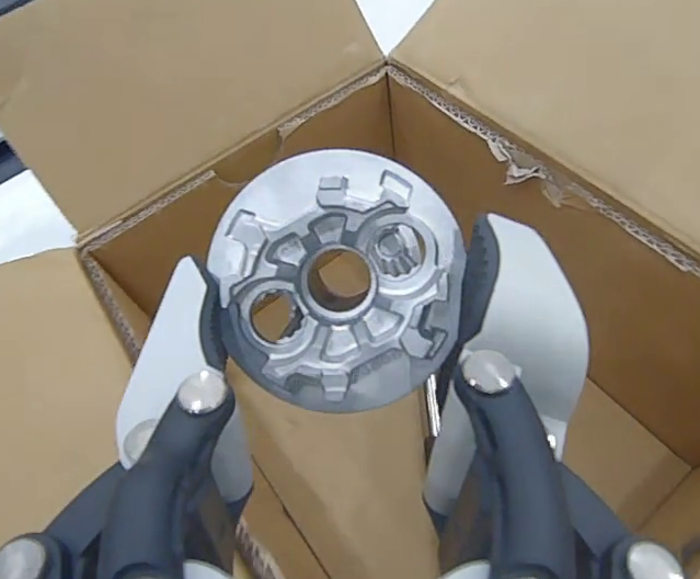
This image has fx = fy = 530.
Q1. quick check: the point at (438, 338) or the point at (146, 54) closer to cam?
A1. point at (438, 338)

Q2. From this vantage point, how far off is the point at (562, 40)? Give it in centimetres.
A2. 26.8

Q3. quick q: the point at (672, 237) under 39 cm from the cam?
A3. Yes.

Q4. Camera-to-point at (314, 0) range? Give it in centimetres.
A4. 31.9

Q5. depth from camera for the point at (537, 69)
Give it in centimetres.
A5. 27.1

